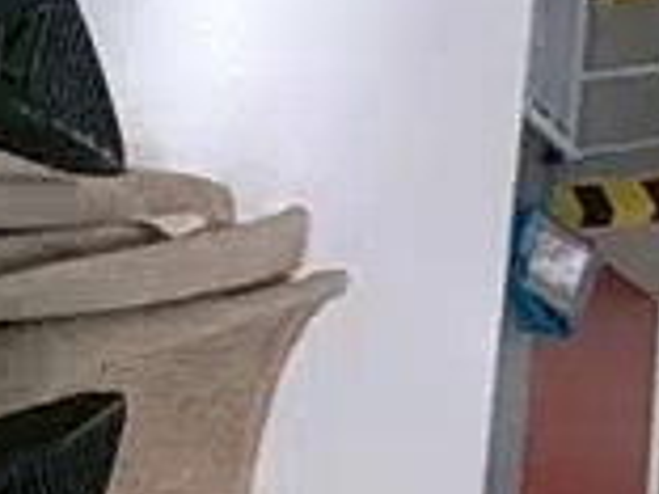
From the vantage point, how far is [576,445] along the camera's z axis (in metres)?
2.495

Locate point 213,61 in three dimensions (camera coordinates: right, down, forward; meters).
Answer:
(-0.044, -0.073, 0.372)

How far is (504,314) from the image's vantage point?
218.7 cm

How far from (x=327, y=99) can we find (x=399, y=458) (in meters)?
0.175

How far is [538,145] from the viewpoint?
229.0 cm

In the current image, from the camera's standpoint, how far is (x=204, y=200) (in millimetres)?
343

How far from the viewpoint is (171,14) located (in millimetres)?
357

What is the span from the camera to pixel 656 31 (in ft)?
7.485

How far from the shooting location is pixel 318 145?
0.417 m

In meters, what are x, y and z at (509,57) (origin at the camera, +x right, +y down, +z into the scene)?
(0.109, -0.114, 0.548)

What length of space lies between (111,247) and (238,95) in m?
0.102

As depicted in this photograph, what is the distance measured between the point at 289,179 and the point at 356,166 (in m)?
0.047

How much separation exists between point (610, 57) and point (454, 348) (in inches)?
81.27

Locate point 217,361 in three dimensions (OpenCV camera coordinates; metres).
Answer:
(-0.039, 0.041, 0.335)

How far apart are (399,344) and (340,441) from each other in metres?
0.063

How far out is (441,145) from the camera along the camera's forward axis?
49.1cm

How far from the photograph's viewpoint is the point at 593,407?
258.5 centimetres
